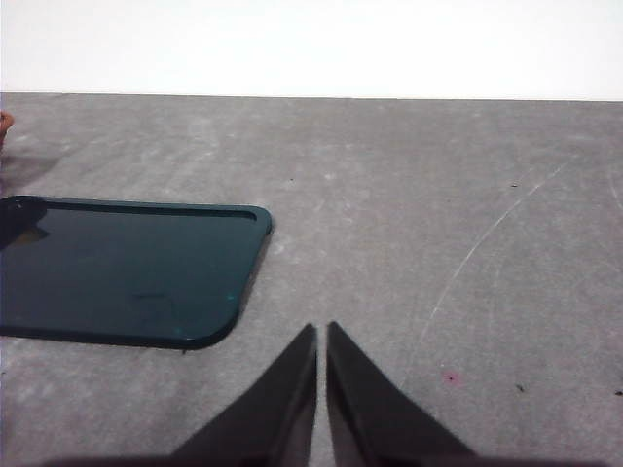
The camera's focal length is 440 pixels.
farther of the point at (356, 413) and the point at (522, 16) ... the point at (522, 16)
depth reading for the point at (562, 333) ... 27.7 cm
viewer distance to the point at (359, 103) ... 67.3 cm
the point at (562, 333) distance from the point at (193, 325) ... 23.3 cm
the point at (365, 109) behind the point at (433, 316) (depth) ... 35.9 cm
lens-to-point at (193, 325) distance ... 28.1 cm
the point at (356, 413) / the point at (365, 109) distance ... 61.4 cm
